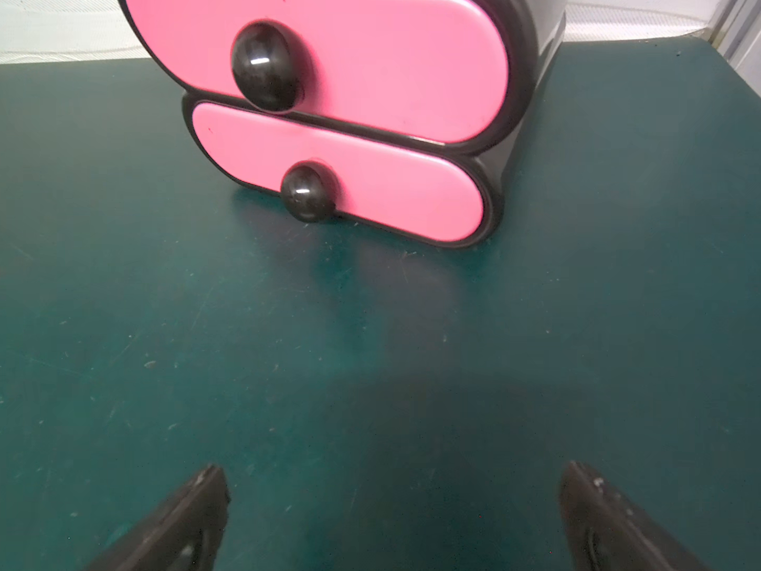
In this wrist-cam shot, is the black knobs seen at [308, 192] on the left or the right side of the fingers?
left

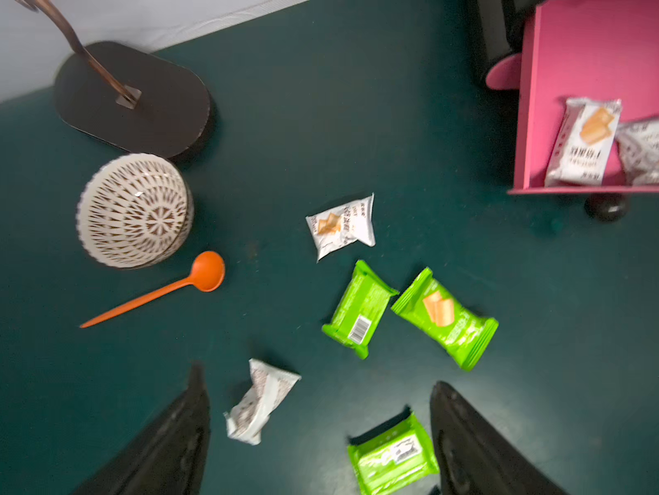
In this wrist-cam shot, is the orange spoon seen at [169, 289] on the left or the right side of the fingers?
left

